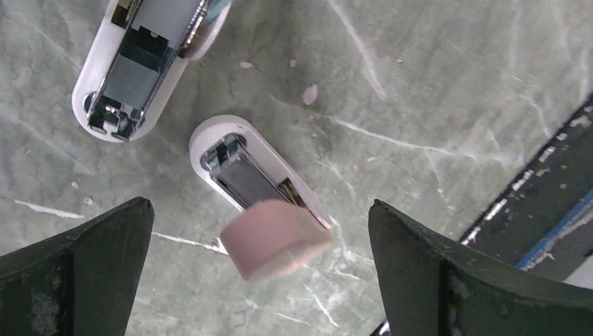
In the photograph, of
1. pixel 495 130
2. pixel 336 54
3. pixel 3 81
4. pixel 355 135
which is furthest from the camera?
pixel 495 130

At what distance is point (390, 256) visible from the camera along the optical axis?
0.124 m

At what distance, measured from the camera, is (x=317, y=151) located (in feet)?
0.552

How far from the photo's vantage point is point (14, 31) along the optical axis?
11.0cm

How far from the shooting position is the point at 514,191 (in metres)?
0.222

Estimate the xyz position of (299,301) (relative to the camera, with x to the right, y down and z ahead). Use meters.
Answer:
(0.001, 0.075, 0.222)

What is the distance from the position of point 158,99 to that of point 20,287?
2.74 inches

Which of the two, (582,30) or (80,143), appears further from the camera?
(582,30)

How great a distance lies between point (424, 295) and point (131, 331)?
0.162 m

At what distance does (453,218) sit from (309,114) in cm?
11.5

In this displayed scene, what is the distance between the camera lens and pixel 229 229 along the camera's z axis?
0.379 feet

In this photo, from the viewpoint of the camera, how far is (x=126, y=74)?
11.0 cm

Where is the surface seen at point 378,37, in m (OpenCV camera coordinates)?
(0.031, -0.049, 0.147)

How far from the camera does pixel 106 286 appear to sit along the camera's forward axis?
0.107m

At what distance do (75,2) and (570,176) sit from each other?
0.845 ft

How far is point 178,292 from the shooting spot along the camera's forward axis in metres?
0.190

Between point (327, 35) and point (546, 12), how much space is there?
0.096 meters

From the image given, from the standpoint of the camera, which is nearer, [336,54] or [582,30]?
[336,54]

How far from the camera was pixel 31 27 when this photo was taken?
0.364 feet

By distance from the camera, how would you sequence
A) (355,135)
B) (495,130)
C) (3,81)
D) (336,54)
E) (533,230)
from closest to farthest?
(3,81)
(336,54)
(355,135)
(495,130)
(533,230)

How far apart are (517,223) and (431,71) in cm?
13.1

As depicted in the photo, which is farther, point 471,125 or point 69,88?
point 471,125

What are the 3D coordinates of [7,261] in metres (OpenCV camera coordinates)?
(-0.064, 0.021, 0.082)
